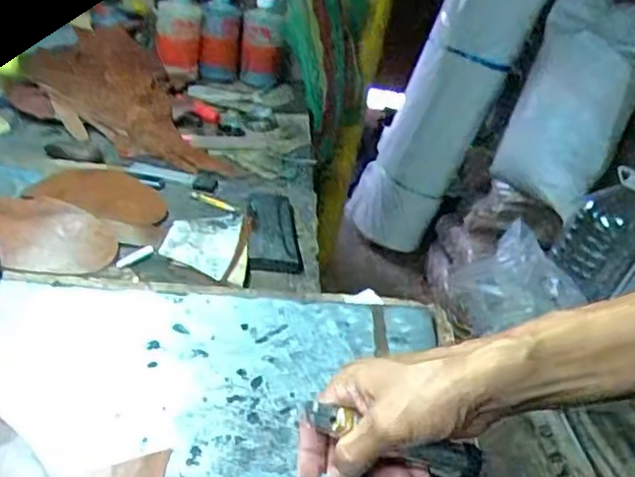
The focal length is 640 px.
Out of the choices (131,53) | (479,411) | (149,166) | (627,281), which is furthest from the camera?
(627,281)

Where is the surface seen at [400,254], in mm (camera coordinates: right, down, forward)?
(308, 58, 2368)

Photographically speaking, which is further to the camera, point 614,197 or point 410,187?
point 410,187

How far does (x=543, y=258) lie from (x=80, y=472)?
1.534m

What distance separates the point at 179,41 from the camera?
105.7 centimetres

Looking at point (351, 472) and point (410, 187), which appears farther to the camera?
point (410, 187)

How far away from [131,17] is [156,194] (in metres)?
0.479

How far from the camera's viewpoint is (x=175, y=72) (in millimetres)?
1077

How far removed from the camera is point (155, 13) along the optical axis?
1068mm

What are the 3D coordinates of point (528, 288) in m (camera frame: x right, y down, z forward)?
(0.560, 0.133, 1.698)

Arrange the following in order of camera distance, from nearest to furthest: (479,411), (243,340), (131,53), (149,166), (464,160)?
(479,411) → (243,340) → (149,166) → (131,53) → (464,160)

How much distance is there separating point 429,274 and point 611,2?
0.998 meters

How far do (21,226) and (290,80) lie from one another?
0.646m

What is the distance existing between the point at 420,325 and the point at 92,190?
395mm

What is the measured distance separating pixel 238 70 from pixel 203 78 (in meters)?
0.084

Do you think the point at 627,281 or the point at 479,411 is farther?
the point at 627,281

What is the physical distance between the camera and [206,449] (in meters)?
0.437

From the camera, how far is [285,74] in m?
1.158

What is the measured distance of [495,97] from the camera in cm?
243.5

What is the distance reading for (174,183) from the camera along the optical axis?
2.576 ft

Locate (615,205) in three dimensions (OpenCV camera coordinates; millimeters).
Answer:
(784, -88, 1685)

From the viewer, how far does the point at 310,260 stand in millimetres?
694

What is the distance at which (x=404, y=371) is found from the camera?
38.5cm
